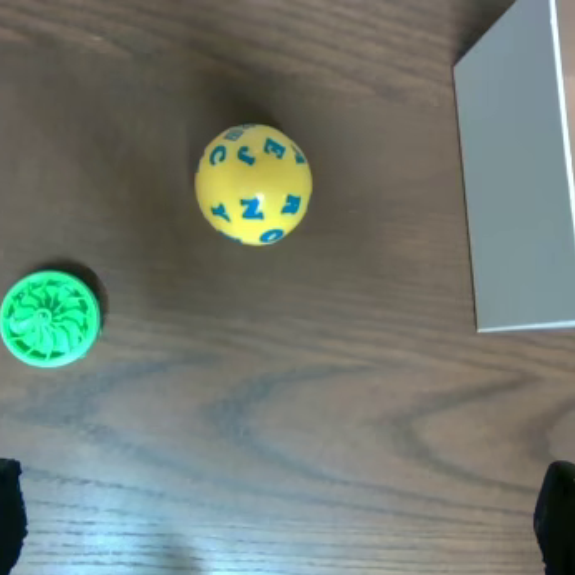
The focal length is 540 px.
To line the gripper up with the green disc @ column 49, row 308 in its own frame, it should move 119 millimetres left and 58 millimetres down.
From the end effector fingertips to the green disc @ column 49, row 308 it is 227 millimetres.
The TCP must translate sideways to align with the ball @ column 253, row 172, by 10 millimetres left.
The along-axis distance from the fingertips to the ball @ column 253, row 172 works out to 205 millimetres.
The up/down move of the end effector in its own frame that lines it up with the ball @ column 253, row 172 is 10 millimetres up.
